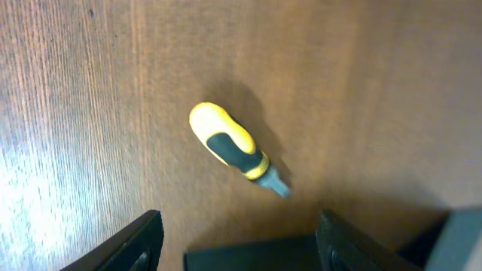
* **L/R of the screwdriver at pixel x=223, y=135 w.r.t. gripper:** Left.
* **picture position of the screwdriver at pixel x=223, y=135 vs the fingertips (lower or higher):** Higher.
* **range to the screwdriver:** 16.4 cm.
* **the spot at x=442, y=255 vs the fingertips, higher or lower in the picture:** Lower.
